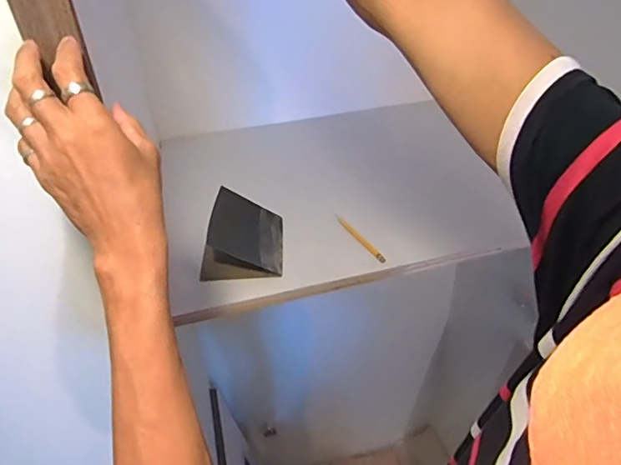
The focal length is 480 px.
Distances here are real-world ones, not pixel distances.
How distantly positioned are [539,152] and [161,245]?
25.5cm

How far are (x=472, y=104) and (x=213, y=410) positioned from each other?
1453mm

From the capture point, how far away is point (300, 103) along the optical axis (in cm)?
107.3

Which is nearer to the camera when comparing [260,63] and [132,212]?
[132,212]

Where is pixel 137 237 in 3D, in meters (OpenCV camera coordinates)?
(-0.123, 0.004, 0.344)

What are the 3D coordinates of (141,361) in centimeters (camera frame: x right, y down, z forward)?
(-11.5, 8.8, 32.8)

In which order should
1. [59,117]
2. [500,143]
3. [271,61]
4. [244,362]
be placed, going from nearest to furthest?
[500,143], [59,117], [271,61], [244,362]

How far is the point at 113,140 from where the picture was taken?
13.53 inches

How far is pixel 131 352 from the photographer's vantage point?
331 mm

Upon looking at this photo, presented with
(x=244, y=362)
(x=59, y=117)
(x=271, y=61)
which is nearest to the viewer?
(x=59, y=117)

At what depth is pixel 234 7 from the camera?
0.945 m

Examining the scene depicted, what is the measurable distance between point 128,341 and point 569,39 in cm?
122.4

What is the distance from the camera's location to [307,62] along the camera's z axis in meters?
1.021

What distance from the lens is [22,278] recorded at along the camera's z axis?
0.524 m

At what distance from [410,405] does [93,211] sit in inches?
68.88

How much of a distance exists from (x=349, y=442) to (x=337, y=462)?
0.397 ft

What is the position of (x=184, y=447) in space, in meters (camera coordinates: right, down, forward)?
(-0.086, 0.147, 0.330)

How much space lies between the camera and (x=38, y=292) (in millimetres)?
541

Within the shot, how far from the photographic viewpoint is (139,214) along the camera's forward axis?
34.6 cm

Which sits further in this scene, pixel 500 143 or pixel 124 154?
pixel 124 154

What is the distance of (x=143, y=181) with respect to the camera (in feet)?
1.162

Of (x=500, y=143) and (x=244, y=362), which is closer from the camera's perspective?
(x=500, y=143)

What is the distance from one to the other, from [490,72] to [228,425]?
1601 mm
